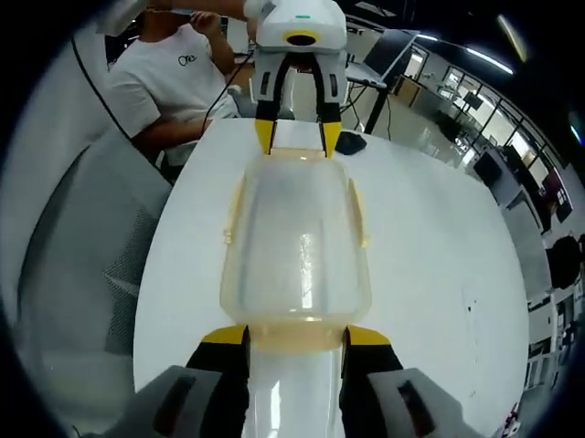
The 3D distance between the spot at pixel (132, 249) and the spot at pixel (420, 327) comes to 48.2cm.
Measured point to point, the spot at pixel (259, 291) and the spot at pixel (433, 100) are 526.7cm apart.
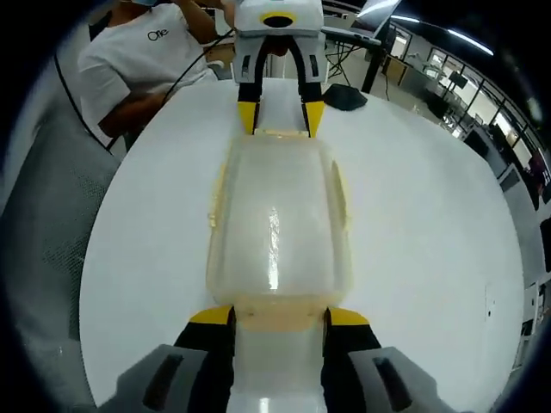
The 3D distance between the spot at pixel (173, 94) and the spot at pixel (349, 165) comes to 57.2cm.
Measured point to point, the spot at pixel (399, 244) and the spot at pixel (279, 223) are 12.6cm apart.
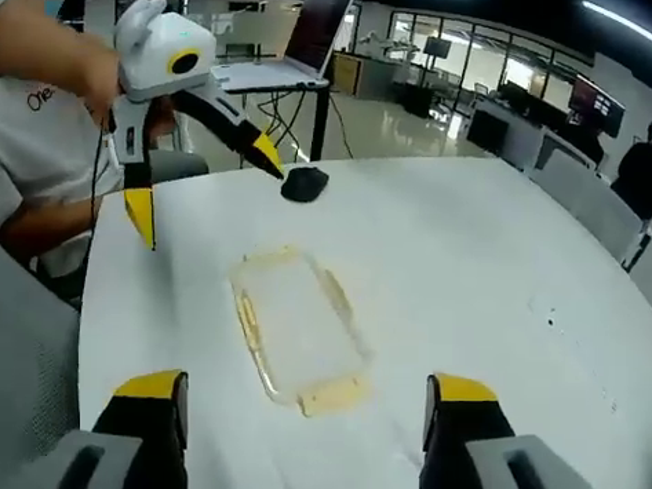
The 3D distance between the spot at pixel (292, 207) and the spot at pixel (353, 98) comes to 461.8cm.
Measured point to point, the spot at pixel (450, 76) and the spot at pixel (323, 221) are 544.0cm apart.
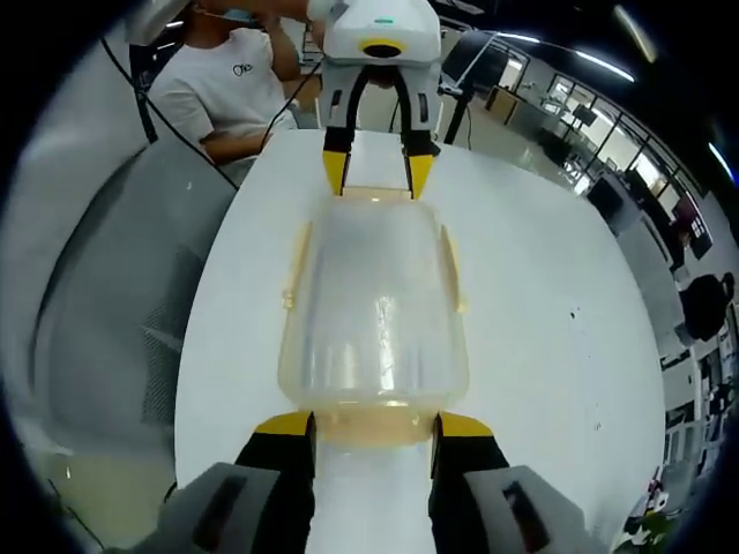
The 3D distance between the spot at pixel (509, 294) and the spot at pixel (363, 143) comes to 43.6cm.
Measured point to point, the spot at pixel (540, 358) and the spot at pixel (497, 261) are 16.7cm apart.
